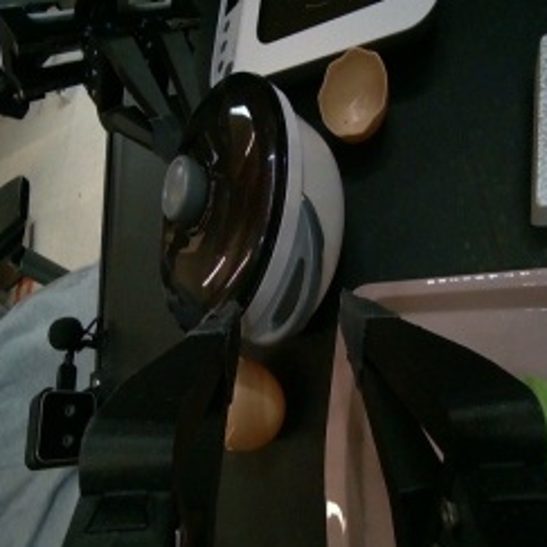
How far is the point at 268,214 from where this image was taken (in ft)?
0.52

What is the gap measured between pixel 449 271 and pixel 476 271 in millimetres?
13

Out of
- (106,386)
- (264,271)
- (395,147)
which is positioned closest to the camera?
(264,271)

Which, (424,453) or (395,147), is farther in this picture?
(395,147)

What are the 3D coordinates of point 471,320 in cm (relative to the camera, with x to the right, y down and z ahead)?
(10.3, 1.8, 18.3)

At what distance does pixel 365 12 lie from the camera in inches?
8.75

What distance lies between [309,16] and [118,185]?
0.25 metres

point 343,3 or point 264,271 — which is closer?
point 264,271

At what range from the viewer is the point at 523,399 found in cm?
7.3

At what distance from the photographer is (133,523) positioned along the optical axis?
0.07 m

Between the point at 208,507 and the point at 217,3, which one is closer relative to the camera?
the point at 208,507

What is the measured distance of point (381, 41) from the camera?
21.5cm

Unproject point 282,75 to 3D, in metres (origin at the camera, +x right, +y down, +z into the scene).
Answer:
(0.006, -0.106, 0.250)

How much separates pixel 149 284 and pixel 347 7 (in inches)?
9.13

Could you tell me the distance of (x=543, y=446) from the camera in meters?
0.07

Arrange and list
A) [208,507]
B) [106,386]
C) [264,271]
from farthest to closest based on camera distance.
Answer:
[106,386], [264,271], [208,507]

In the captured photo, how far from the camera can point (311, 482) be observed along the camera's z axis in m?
0.21

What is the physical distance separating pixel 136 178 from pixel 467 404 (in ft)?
1.19

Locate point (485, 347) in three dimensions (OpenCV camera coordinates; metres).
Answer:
(0.107, 0.028, 0.178)

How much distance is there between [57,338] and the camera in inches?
12.14

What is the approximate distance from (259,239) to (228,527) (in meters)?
0.15

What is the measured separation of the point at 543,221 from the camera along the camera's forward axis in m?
0.17

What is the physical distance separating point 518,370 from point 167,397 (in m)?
0.17
